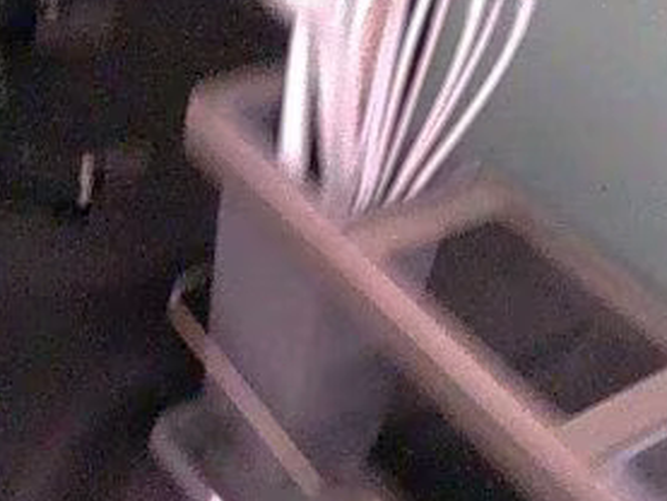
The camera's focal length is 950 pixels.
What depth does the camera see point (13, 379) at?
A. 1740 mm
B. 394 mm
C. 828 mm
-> B.
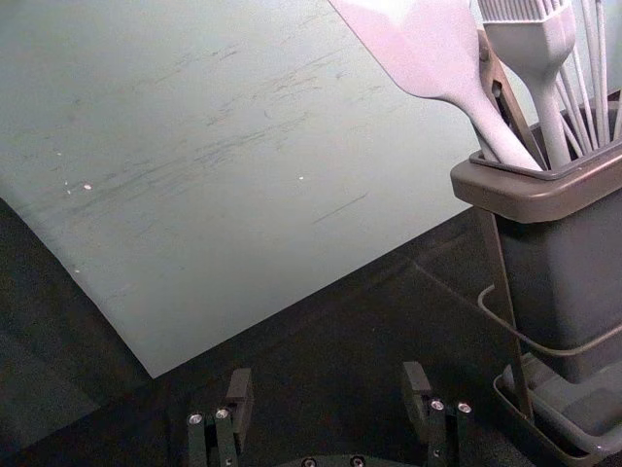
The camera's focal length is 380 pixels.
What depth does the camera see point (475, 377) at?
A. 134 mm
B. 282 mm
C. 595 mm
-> B.
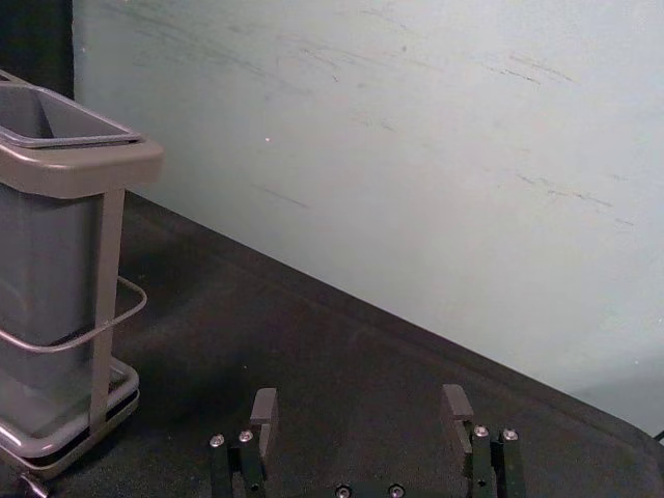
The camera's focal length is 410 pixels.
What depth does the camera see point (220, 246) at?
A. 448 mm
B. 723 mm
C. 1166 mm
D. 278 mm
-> A.
